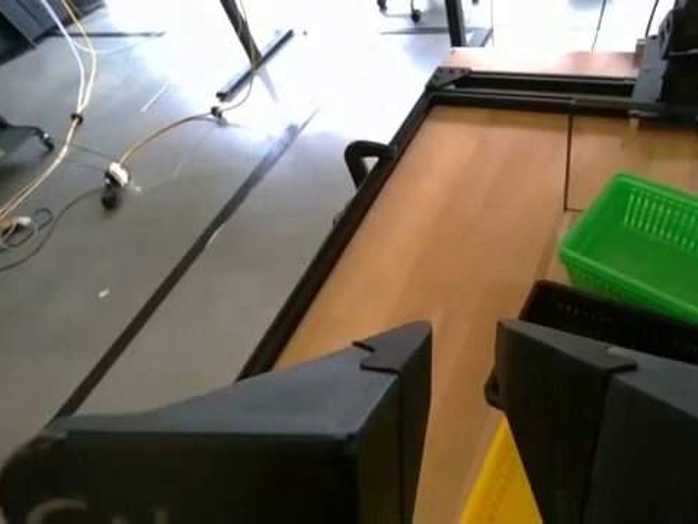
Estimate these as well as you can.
Operator: On which side, left or right, of the fingers is the yellow basket at 499,502?
Robot: right
Operator: Up or down in my own frame, to aim at the yellow basket at 499,502?
Robot: down
Operator: For the black basket at 567,310, what's the left/right correction for the gripper in centimeters?
Robot: right: 11.4cm
Operator: How far forward, along the gripper's axis, is the yellow basket at 499,502 from the tips of the jaws in centimeters?
Robot: 15.6cm
